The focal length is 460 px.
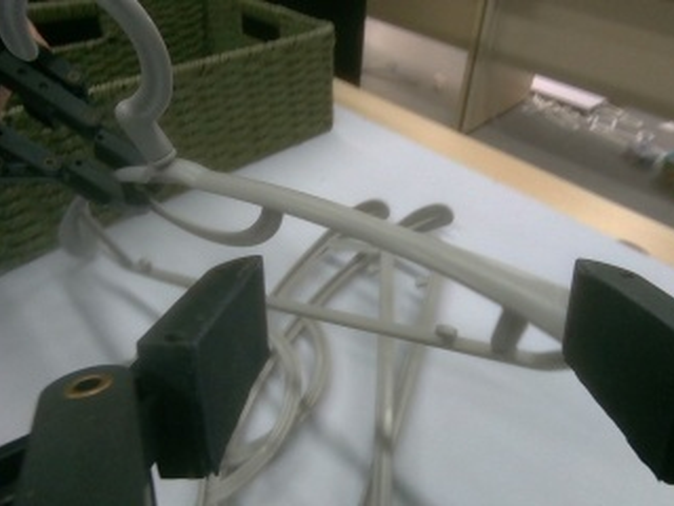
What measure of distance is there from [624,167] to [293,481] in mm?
2010

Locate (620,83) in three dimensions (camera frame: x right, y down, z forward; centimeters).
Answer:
(95.3, -57.1, 146.0)

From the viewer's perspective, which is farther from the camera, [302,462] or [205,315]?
[302,462]

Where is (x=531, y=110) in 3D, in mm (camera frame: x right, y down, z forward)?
(952, -695, 2161)

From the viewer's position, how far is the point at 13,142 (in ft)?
0.750

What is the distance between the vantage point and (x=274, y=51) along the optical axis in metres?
0.462

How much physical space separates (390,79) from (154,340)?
8.282 feet

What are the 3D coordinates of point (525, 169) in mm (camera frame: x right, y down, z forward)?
(232, -102, 546)

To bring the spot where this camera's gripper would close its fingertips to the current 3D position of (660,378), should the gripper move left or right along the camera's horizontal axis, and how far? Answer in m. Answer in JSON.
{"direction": "right", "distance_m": 0.033}

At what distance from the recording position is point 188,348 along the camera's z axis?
0.068 meters

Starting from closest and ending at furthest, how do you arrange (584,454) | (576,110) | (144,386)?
(144,386) < (584,454) < (576,110)

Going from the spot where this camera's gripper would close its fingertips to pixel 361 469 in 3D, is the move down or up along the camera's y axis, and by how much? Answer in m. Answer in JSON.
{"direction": "down", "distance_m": 0.121}

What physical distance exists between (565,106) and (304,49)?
7.049ft

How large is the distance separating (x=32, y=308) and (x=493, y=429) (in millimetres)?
343

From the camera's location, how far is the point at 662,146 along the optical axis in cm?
188.0

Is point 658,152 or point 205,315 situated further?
point 658,152

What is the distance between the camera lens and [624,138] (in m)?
1.971

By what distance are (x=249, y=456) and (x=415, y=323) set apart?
15.2 cm

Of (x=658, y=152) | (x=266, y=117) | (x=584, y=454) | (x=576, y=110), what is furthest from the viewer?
(x=576, y=110)

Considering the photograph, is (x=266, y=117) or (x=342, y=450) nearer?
(x=342, y=450)

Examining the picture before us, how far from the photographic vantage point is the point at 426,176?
501 millimetres

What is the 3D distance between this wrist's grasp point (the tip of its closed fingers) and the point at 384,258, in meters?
0.274

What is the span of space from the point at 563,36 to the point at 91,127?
171.9 cm

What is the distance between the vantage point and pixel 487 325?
34.7cm

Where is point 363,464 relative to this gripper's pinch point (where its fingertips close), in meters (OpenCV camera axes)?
(-0.002, 0.120, 0.161)

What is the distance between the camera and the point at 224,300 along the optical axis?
81 mm

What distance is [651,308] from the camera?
0.071 m
